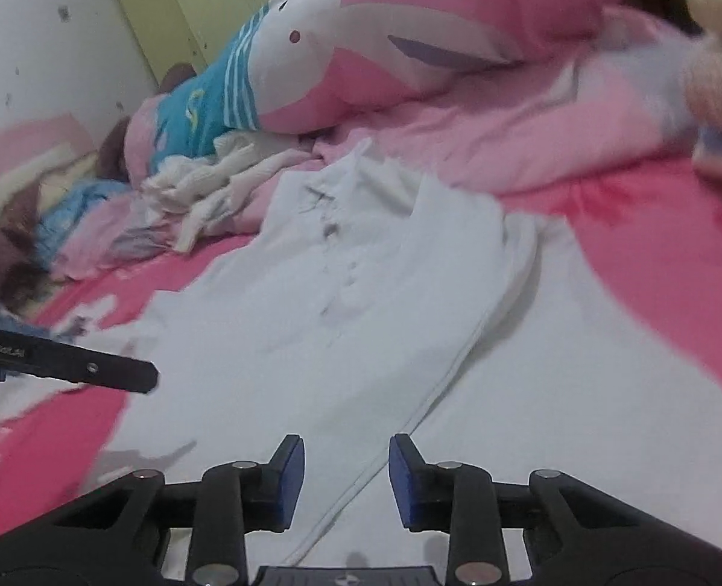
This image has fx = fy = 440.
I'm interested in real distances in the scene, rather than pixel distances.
- How much is the distance from the spot at 185,54 to the spot at 167,521?
- around 96 in
- From where this photo was taken, how far away is the spot at 515,361?
- around 10 in
- Does the camera see the spot at 685,284 from a shorter distance than the spot at 67,331?
- yes
- When you look at this photo, can you tell me which of the two, the spot at 483,121 or the spot at 646,362, is positioned farther away from the camera that took it?
- the spot at 483,121
- How far apart, point to point, are the spot at 646,362 and the spot at 515,361?
- around 3 in
